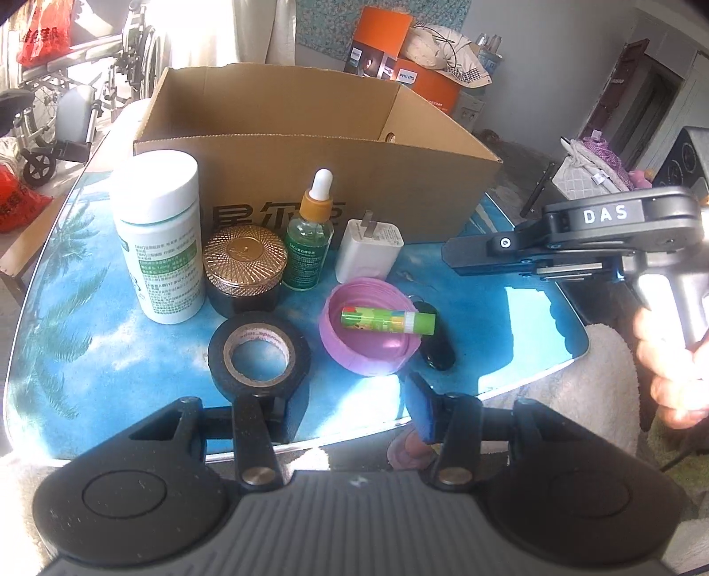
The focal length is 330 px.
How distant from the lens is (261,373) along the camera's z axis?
0.664 ft

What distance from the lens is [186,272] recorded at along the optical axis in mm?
180

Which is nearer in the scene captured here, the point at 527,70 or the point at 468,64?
the point at 468,64

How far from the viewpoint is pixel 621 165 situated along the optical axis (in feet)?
3.80

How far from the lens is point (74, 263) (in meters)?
0.20

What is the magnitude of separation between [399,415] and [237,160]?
0.650 feet

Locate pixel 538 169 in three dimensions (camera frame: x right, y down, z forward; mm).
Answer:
(1525, -1108, 2351)

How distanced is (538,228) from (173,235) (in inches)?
7.11

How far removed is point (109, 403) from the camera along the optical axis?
0.511 feet

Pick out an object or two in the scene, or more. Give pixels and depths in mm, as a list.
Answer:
- tape roll (259, 354): 210 mm
- pink bowl (345, 350): 209 mm

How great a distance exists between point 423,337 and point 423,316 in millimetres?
38

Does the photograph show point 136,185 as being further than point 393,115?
No

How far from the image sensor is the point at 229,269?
0.20m

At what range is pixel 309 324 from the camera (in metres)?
0.24

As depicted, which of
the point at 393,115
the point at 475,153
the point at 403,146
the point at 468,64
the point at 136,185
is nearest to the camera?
the point at 136,185

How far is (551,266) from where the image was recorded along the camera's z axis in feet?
0.50

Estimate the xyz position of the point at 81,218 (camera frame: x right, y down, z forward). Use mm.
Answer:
(-270, -80, 231)

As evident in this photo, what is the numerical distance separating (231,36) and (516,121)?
2495 millimetres
